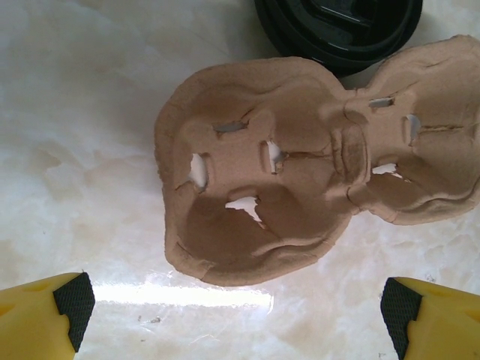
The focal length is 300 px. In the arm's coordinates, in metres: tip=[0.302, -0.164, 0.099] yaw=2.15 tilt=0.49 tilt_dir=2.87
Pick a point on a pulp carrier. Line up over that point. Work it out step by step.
Pulp carrier: pixel (269, 195)
Going straight down, the gripper lands at: (196, 240)
Gap right in the picture ≈ 0.054 m
Gap up in the picture ≈ 0.014 m
Picture right, in the arm's axes = (cos(yaw), sin(yaw)) = (cos(2.15), sin(2.15)) = (-0.547, 0.837)
Picture up, in the arm's axes = (-sin(yaw), cos(yaw)) = (-0.837, -0.547)
Move = gap right × picture right + gap up × picture up = 0.054 × (-0.547, 0.837) + 0.014 × (-0.837, -0.547) = (-0.041, 0.038) m
New position = tip + move = (0.302, -0.164) + (-0.041, 0.038) = (0.261, -0.126) m
Distance to move = √((-0.041)² + 0.038²) = 0.056 m
Lined up before moving (within 0.02 m)? 0.056 ≥ 0.02, so no
